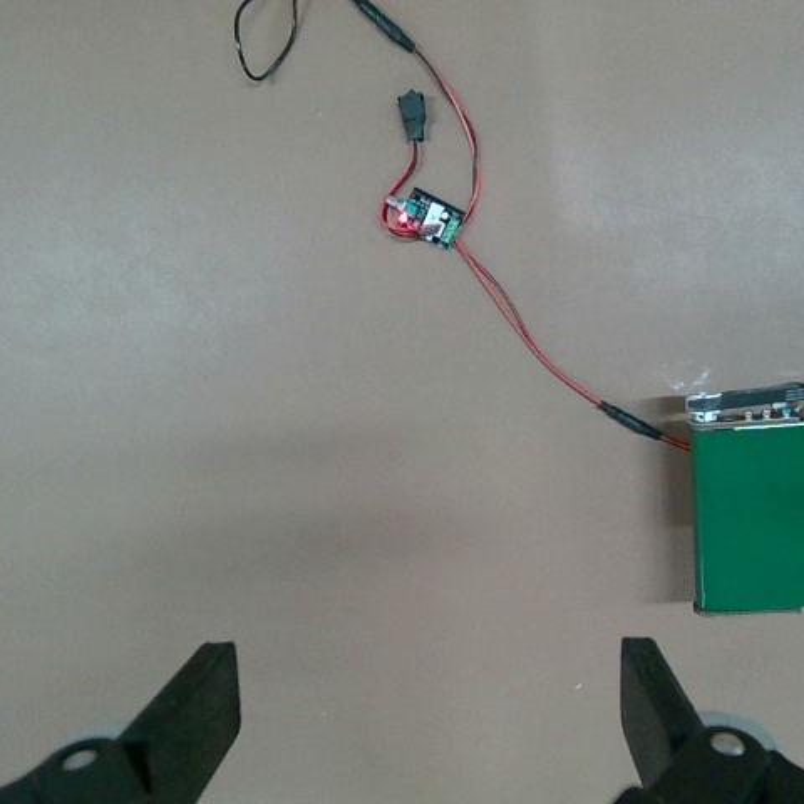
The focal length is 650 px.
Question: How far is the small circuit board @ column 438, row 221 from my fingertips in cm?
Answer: The distance from the fingertips to the small circuit board @ column 438, row 221 is 44.4 cm.

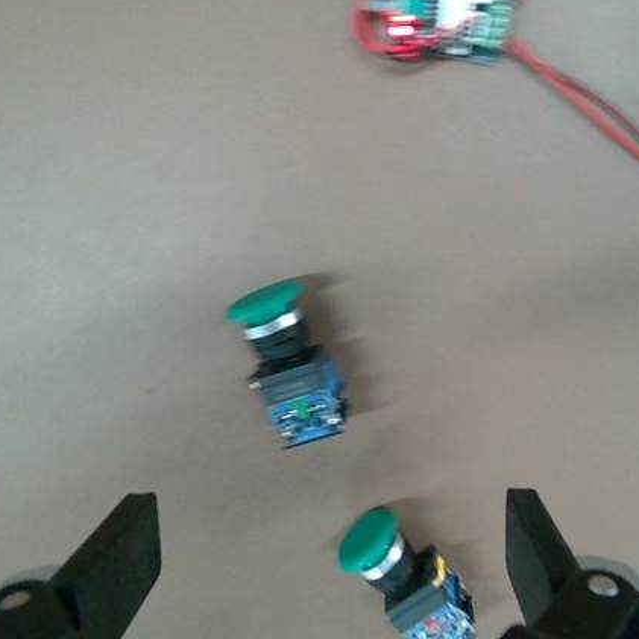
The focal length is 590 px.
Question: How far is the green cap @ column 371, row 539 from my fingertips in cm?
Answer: The distance from the fingertips to the green cap @ column 371, row 539 is 16.3 cm.

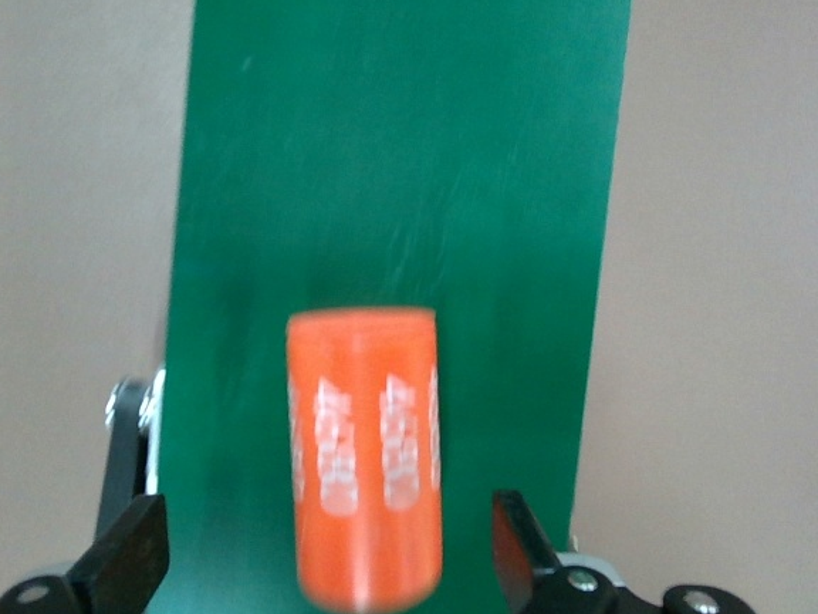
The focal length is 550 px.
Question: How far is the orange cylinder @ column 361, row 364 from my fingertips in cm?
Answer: The distance from the fingertips to the orange cylinder is 4.6 cm.

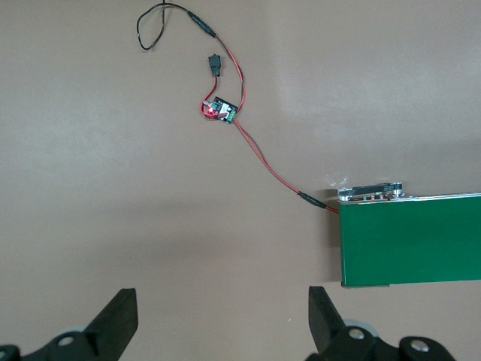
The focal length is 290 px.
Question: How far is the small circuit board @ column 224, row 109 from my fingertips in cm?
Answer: The distance from the fingertips to the small circuit board is 44.1 cm.

